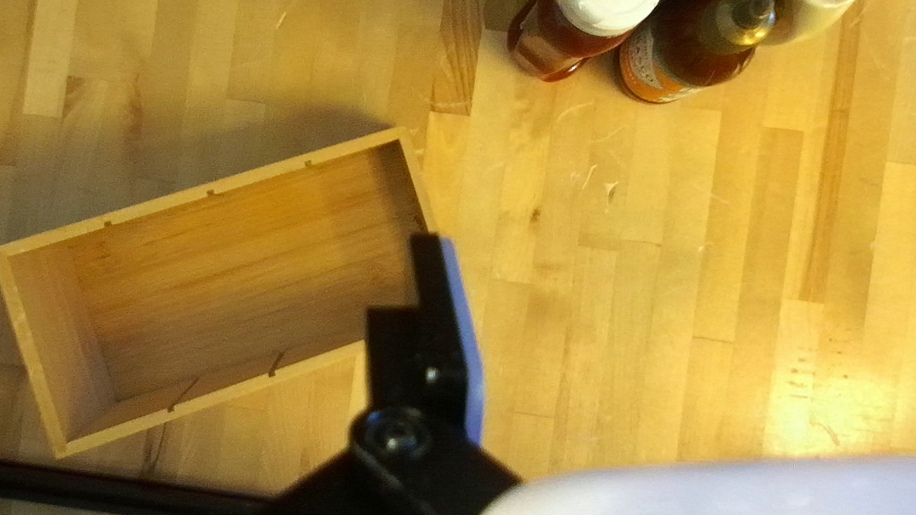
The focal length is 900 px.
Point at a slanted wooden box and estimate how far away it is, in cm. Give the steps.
Pixel: (190, 295)
Edges: (22, 354), (431, 228)
Apparent size = sqrt((431 - 22)^2 + (354 - 228)^2) = 428 px
True size ≈ 26.5 cm
Distance from the camera = focal length * true size / apparent size = 900 * 26.5 / 428 = 55.7 cm
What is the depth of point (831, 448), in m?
0.607
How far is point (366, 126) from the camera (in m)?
0.619
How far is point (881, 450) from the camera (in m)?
0.606
